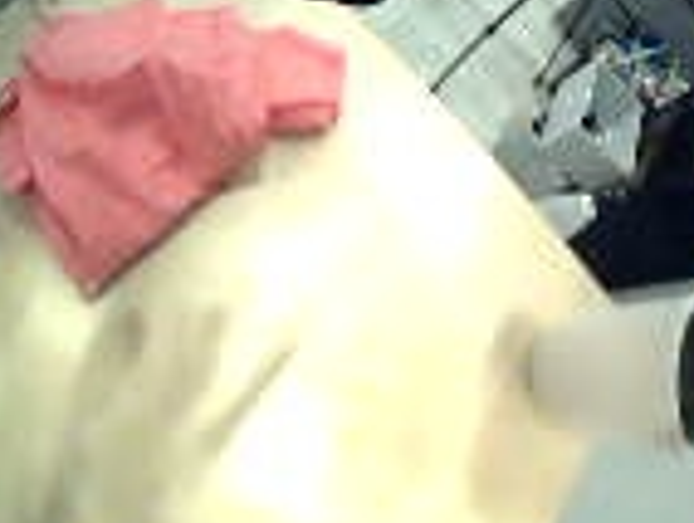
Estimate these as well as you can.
What's the camera depth reading for the surface at 354,193 (centimetres)? Format: JSON
Answer:
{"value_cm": 41.8}
Tell me the distance from the viewpoint to the surface at 593,178. (Unit: centimetres) Format: JSON
Answer:
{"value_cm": 108.0}
Of the surface at 456,486 and the surface at 427,158, which is a longer way from the camera? Format: JSON
Answer:
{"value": "surface at 427,158"}
Camera distance of the surface at 447,281 (centimetres)? Format: JSON
Answer:
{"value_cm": 41.8}
How far is the surface at 476,266 from where the picture was taken (centimetres)? Format: JSON
Answer:
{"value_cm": 43.1}
How far away from the viewer does the surface at 466,276 sit (centimetres)? Format: JSON
Answer:
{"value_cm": 42.5}
